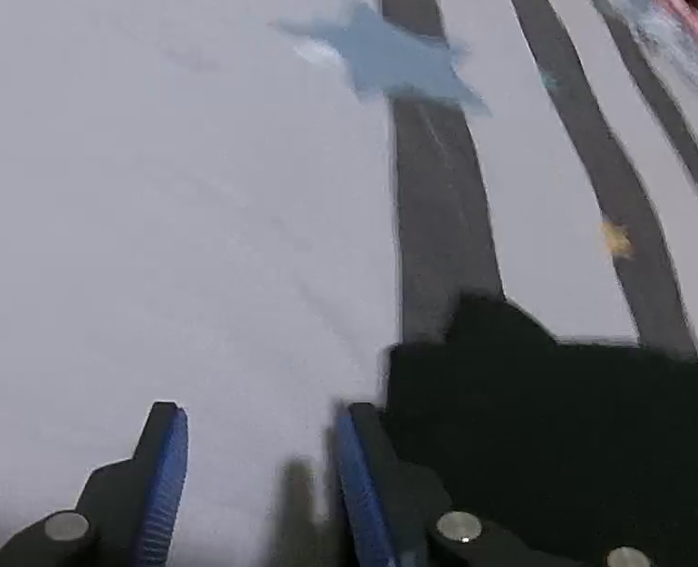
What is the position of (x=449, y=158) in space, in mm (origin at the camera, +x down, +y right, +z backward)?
(-49, 41, -223)

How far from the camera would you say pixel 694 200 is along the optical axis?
10.83 inches

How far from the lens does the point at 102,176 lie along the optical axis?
167 millimetres

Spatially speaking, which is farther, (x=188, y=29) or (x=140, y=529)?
(x=188, y=29)

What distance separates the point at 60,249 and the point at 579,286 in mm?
179

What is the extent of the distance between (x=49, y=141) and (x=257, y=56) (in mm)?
96

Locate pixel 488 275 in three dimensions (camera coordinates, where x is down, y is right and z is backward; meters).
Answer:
(-0.003, 0.048, -0.194)

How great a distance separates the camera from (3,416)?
0.391 ft

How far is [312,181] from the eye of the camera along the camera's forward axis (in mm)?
193

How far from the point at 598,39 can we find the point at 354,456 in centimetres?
37.5

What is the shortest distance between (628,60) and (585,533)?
0.341 metres

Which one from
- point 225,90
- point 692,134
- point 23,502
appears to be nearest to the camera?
point 23,502

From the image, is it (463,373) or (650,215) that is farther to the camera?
(650,215)

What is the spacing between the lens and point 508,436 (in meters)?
0.151

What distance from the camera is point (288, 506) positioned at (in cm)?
13.1

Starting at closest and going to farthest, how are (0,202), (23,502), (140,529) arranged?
(140,529) → (23,502) → (0,202)

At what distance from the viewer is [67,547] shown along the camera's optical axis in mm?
62

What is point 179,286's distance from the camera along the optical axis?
0.509 ft

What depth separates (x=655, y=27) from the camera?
17.26 inches

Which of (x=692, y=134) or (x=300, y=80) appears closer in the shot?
(x=300, y=80)

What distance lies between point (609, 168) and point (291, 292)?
0.183 metres

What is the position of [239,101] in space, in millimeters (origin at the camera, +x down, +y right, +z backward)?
(-68, -40, -205)
